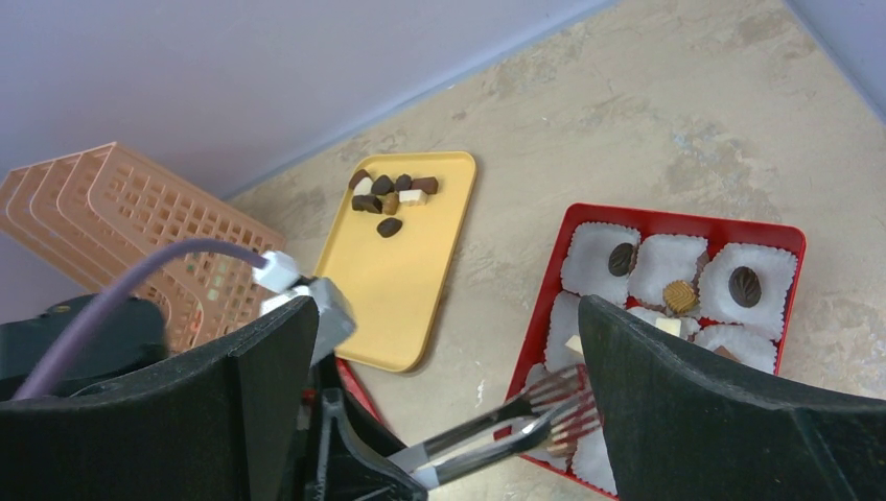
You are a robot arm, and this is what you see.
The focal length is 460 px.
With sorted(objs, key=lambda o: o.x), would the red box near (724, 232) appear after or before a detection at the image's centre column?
after
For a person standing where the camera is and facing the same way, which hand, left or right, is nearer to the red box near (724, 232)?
right
